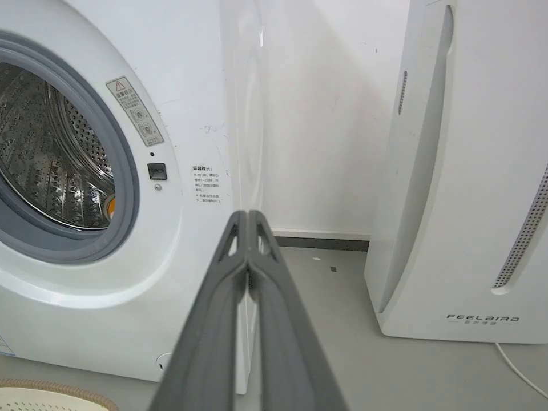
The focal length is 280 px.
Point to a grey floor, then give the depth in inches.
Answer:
x=335, y=286, 33 in
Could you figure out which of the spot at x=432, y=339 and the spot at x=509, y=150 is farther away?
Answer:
the spot at x=432, y=339
